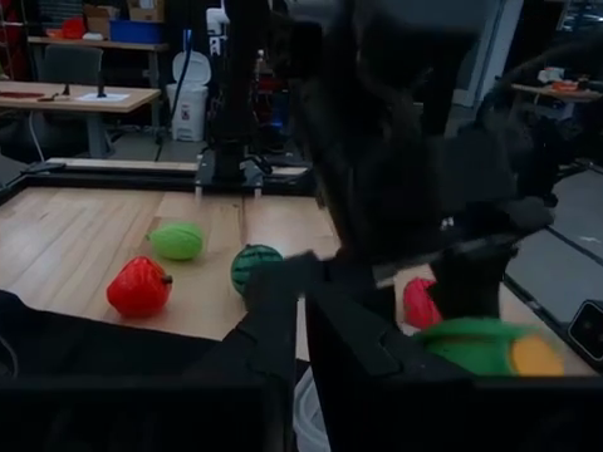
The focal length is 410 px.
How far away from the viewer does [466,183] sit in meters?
0.198

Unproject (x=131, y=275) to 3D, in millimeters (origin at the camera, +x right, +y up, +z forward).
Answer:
(-167, -49, 386)

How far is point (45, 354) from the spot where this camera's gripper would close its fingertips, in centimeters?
32.4

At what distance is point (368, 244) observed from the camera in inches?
8.77

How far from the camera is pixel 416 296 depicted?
43.6cm

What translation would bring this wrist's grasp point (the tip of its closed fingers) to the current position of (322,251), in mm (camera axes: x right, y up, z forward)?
(28, -17, 475)

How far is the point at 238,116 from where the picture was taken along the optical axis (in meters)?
0.655

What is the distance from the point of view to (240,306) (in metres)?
0.439

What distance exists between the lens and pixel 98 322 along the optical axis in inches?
14.84

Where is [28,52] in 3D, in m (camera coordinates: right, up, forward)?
(-2.387, 1.523, 3.343)

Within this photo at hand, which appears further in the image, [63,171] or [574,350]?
[63,171]

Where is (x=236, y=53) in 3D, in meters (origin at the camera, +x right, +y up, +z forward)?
(-0.088, 0.232, 0.542)

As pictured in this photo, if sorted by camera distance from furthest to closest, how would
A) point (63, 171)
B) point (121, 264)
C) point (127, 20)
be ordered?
point (127, 20)
point (63, 171)
point (121, 264)

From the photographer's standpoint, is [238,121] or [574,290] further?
[574,290]

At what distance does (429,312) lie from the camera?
41.7 cm

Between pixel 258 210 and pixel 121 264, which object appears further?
pixel 258 210

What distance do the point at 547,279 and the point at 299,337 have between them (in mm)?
2349

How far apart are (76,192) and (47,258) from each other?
0.245 m

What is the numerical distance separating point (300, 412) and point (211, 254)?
35.1 cm

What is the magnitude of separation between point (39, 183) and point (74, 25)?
140.15 inches

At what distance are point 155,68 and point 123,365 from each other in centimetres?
370.9

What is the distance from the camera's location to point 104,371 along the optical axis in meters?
0.323

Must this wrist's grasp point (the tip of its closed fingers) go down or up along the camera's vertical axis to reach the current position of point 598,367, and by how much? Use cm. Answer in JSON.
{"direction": "down", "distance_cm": 11.6}

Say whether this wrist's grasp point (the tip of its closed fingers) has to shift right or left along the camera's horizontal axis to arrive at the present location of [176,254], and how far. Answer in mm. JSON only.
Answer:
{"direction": "left", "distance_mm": 157}

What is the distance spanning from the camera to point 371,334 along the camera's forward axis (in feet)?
0.242

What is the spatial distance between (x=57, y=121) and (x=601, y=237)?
3757 millimetres

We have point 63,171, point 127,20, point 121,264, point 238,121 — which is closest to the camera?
point 121,264
